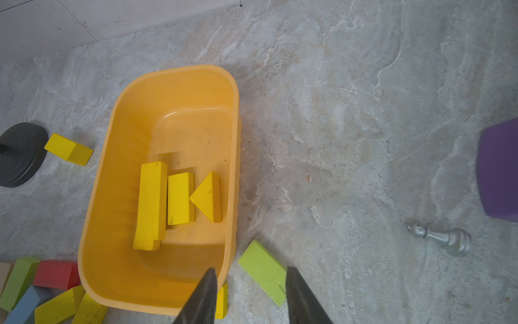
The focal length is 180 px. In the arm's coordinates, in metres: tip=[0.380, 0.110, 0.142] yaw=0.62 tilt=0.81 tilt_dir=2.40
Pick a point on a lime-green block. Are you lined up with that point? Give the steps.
Lime-green block: pixel (261, 266)
Spot straight below the gripper: (274, 255)
Error right in the picture ≈ -0.013 m
Error up in the picture ≈ -0.010 m
Picture right, in the arm's axes = (cos(yaw), sin(yaw)) = (cos(0.62), sin(0.62)) = (0.814, 0.581)
Picture up, in the arm's axes = (-sin(yaw), cos(yaw)) = (-0.581, 0.814)
Move = error right * picture right + error up * picture up = -0.013 * (0.814, 0.581) + (-0.010) * (-0.581, 0.814) = (-0.005, -0.016) m
Goal = tip + move = (0.380, 0.110) + (-0.005, -0.016) = (0.375, 0.094) m
Length of the move = sqrt((-0.005)^2 + (-0.016)^2) = 0.017 m
Lined up (within 0.02 m)? 0.017 < 0.02, so yes
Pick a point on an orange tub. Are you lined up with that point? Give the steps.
Orange tub: pixel (175, 122)
Spot straight below the gripper: (274, 255)
Error right in the picture ≈ -0.147 m
Error up in the picture ≈ 0.174 m
Picture right, in the arm's axes = (cos(yaw), sin(yaw)) = (cos(0.62), sin(0.62)) = (0.814, 0.581)
Picture up, in the arm's axes = (-sin(yaw), cos(yaw)) = (-0.581, 0.814)
Move = error right * picture right + error up * picture up = -0.147 * (0.814, 0.581) + 0.174 * (-0.581, 0.814) = (-0.221, 0.056) m
Goal = tip + move = (0.380, 0.110) + (-0.221, 0.056) = (0.159, 0.166) m
Length of the move = sqrt((-0.221)^2 + 0.056^2) = 0.228 m
Lined up (within 0.02 m)? 0.228 >= 0.02, so no
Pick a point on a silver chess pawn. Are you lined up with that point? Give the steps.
Silver chess pawn: pixel (456, 239)
Spot straight below the gripper: (274, 255)
Error right in the picture ≈ 0.168 m
Error up in the picture ≈ 0.019 m
Picture right, in the arm's axes = (cos(yaw), sin(yaw)) = (cos(0.62), sin(0.62)) = (0.814, 0.581)
Picture up, in the arm's axes = (-sin(yaw), cos(yaw)) = (-0.581, 0.814)
Move = error right * picture right + error up * picture up = 0.168 * (0.814, 0.581) + 0.019 * (-0.581, 0.814) = (0.126, 0.113) m
Goal = tip + move = (0.380, 0.110) + (0.126, 0.113) = (0.506, 0.223) m
Length of the move = sqrt(0.126^2 + 0.113^2) = 0.169 m
Lined up (within 0.02 m)? 0.169 >= 0.02, so no
